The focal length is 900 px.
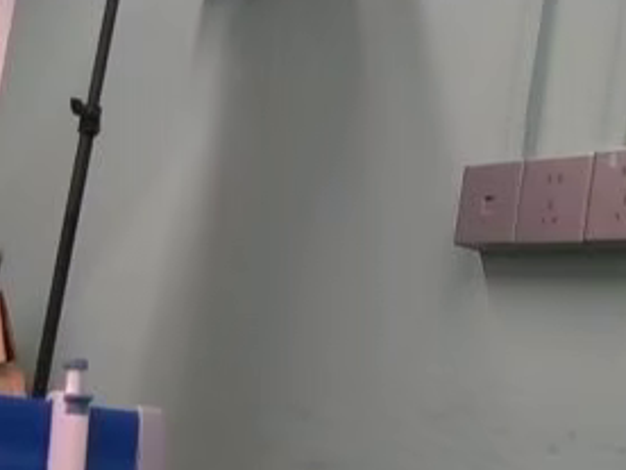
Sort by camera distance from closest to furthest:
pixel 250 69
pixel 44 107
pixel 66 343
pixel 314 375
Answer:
pixel 314 375, pixel 250 69, pixel 66 343, pixel 44 107

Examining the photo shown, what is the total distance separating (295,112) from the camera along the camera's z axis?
1341 mm

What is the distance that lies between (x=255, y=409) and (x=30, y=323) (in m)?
1.076

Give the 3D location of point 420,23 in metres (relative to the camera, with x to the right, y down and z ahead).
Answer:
(0.136, -0.260, 1.143)

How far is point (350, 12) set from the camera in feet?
4.202

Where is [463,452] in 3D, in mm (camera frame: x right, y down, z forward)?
(160, 231, 920)

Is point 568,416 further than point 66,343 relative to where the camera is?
No

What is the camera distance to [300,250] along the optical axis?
4.115 feet

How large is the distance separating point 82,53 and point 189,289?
93.1 cm

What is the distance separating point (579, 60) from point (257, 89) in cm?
64.9

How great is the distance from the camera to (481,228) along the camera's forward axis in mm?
922

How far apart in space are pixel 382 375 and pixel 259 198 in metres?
0.423

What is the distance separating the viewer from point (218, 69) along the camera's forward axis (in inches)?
61.89

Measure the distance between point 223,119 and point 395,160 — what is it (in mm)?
484

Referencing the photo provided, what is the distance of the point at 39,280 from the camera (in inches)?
85.34

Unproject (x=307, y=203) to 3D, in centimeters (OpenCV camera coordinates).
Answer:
(-0.6, -4.2, 126.8)

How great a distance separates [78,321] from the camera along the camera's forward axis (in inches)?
73.80

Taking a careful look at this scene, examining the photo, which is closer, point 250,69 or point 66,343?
point 250,69

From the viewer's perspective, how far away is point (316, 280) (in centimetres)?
120.8

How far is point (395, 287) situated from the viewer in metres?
1.070

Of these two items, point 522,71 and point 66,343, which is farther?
point 66,343

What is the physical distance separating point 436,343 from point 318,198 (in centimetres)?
33.1

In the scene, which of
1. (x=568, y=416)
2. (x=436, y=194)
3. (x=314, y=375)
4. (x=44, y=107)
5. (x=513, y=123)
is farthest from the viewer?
(x=44, y=107)
